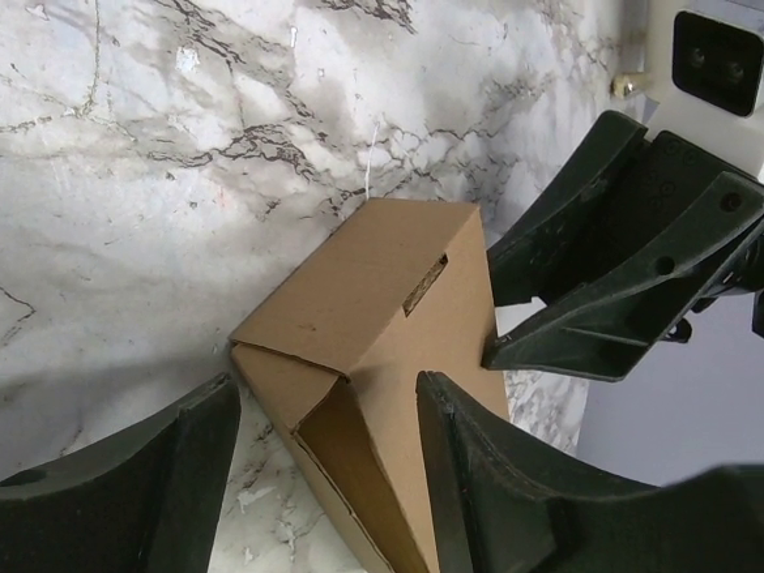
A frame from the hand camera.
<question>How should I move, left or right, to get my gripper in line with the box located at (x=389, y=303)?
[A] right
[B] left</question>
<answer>[A]</answer>
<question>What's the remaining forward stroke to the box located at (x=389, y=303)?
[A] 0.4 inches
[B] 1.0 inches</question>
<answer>[B]</answer>
